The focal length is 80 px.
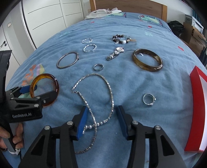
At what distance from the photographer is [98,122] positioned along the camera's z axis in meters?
0.099

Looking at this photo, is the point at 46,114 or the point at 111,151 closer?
the point at 111,151

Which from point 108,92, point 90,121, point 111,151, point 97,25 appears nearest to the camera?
point 111,151

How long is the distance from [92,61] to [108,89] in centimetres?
8.5

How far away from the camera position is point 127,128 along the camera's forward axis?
67 mm

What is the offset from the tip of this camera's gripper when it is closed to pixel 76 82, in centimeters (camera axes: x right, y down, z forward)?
(-5.0, -4.6, 1.6)

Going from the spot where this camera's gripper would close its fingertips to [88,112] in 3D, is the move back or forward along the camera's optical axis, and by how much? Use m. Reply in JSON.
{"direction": "back", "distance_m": 0.020}

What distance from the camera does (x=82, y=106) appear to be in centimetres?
10.9

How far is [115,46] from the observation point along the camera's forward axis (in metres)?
0.200

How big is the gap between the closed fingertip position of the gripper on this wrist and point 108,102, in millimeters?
23

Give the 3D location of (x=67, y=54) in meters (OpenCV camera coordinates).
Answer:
(-0.109, -0.100, 0.214)

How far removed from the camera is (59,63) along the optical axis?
7.75 inches

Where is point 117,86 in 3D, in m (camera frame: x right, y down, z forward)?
(0.025, 0.000, 0.125)

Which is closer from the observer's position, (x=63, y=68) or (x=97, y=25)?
(x=63, y=68)

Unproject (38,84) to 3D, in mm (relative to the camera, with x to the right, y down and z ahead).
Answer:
(-170, -8, 162)

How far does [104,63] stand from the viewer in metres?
0.164

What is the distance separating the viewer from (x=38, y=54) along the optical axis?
29.8 centimetres

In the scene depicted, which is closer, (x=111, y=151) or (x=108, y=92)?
(x=111, y=151)

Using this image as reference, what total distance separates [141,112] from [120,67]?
9.3 centimetres

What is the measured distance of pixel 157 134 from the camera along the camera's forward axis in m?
0.050

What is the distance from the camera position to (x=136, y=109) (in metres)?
0.100

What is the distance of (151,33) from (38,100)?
52.4cm

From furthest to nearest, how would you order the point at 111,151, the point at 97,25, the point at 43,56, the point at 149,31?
the point at 97,25 → the point at 149,31 → the point at 43,56 → the point at 111,151

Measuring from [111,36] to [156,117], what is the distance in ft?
0.938

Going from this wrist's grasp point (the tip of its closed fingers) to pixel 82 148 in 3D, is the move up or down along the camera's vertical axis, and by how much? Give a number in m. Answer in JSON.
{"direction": "down", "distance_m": 0.044}

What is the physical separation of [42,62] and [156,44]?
0.421 m

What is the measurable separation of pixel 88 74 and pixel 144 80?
105 millimetres
